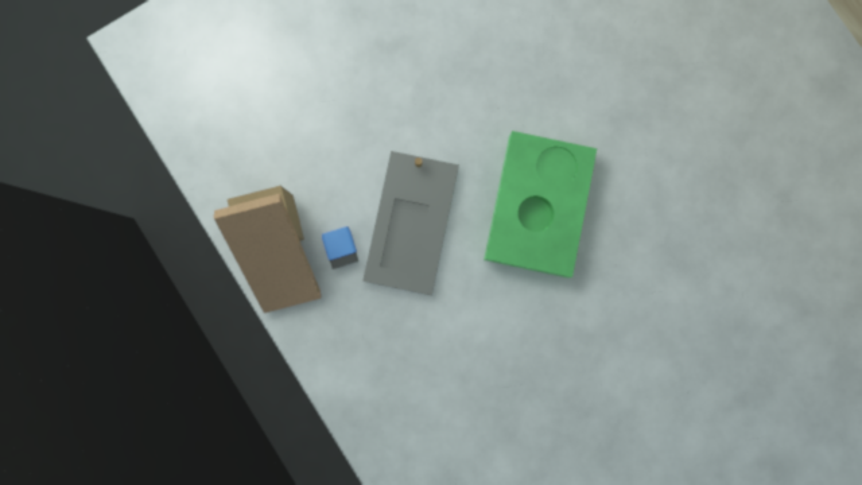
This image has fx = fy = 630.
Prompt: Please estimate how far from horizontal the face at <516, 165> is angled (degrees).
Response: About 0 degrees.

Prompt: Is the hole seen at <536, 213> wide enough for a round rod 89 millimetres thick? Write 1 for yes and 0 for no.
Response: 0

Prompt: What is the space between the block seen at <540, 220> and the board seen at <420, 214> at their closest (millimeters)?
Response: About 54 millimetres.

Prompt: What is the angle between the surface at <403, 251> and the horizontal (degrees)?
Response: About 0 degrees.

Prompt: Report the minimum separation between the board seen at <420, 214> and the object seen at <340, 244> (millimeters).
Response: About 10 millimetres.

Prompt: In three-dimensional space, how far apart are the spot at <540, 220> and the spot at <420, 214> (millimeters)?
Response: About 149 millimetres.

